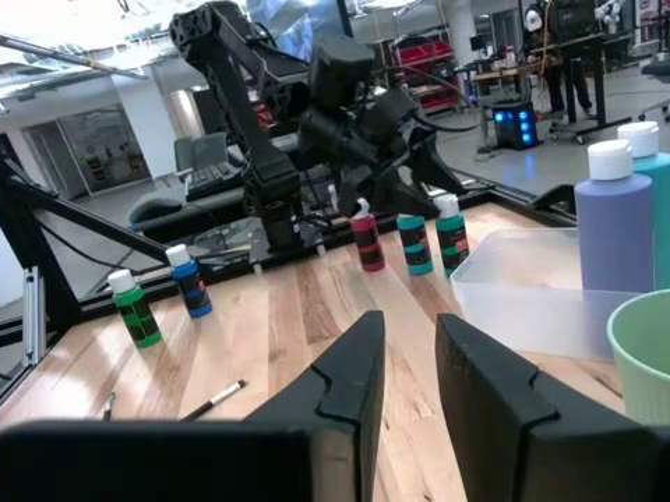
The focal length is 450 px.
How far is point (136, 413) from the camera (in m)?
0.442
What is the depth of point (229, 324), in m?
0.587
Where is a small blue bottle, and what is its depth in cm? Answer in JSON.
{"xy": [187, 276], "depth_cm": 61.0}
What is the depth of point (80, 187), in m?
4.499
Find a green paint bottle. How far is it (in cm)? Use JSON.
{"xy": [131, 301], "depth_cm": 55.4}
